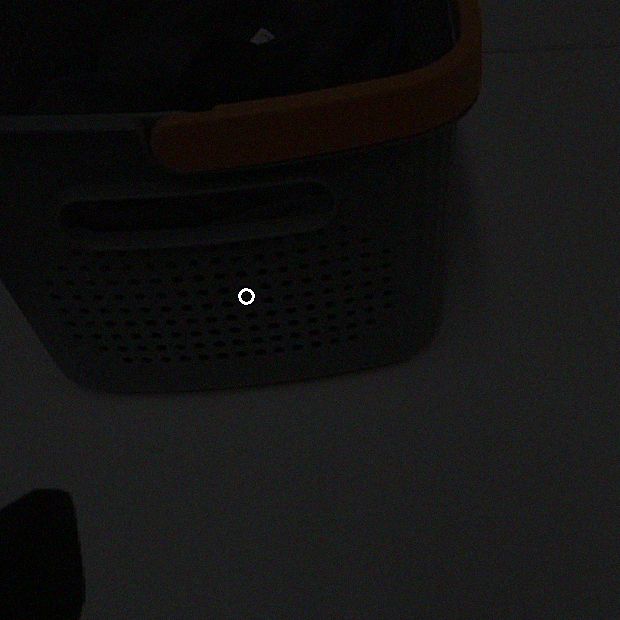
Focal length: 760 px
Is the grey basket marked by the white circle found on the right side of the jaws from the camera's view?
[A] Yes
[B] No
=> B
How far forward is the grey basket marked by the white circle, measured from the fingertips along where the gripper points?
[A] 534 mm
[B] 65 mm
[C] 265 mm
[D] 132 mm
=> C
